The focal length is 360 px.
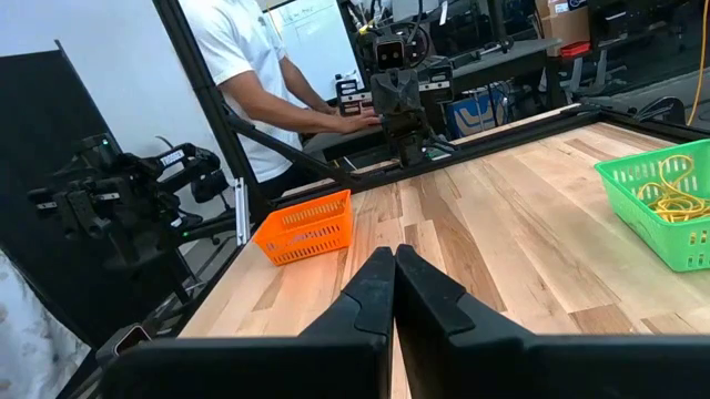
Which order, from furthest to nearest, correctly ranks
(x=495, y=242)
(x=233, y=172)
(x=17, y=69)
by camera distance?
(x=17, y=69) → (x=233, y=172) → (x=495, y=242)

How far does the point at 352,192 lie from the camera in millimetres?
776

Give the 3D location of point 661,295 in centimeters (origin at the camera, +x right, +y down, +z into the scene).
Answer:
(24.4, 7.7, 29.1)

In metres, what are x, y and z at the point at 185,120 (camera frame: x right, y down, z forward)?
(-1.304, -0.599, 2.650)

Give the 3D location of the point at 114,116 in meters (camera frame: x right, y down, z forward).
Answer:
(-1.678, -0.572, 2.421)

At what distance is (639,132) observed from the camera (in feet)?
1.938

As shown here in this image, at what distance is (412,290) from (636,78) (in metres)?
3.220

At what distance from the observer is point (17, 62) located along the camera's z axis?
6.625ft

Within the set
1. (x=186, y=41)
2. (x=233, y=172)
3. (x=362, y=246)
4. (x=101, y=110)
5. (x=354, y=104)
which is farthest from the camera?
(x=101, y=110)

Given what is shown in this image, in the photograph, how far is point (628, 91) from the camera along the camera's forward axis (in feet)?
7.985

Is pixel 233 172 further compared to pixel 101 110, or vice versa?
pixel 101 110

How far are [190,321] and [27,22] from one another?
2.690 m

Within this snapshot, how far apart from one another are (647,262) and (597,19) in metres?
2.857

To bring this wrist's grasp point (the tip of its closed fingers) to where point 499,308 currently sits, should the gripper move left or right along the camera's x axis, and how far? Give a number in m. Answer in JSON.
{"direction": "right", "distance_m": 0.118}

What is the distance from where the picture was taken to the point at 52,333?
1.847m

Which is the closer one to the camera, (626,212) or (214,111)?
(626,212)

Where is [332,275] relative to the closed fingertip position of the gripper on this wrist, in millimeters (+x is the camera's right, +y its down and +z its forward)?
(-51, 83, 383)

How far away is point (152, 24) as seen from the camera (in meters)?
2.480

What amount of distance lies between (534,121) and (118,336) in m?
0.825

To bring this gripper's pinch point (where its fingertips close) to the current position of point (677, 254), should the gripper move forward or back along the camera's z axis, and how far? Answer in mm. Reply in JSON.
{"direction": "forward", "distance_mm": 185}

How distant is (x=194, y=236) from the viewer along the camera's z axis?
0.857 meters

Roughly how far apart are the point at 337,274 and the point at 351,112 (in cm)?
26.5

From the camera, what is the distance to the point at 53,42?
221.5cm

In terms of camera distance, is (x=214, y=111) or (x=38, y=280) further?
(x=38, y=280)

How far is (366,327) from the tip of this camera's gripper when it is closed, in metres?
0.050

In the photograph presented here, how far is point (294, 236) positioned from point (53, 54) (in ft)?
8.813

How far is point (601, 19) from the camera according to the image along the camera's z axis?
247.9cm
